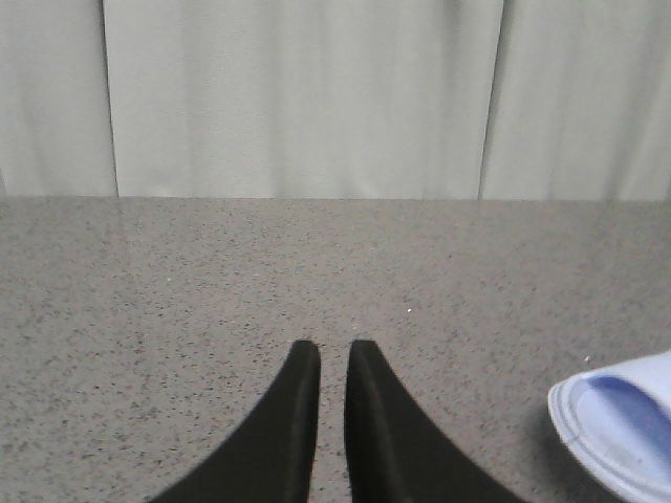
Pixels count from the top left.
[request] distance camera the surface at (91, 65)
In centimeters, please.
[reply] 54.6 cm.
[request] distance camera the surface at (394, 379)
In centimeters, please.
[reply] 9.5 cm.
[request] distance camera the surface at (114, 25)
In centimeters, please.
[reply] 52.9 cm.
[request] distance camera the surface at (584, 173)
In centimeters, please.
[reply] 68.8 cm.
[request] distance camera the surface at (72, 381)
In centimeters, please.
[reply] 32.3 cm.
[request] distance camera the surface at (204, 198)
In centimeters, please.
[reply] 61.4 cm.
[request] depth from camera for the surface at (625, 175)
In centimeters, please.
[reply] 68.1 cm.
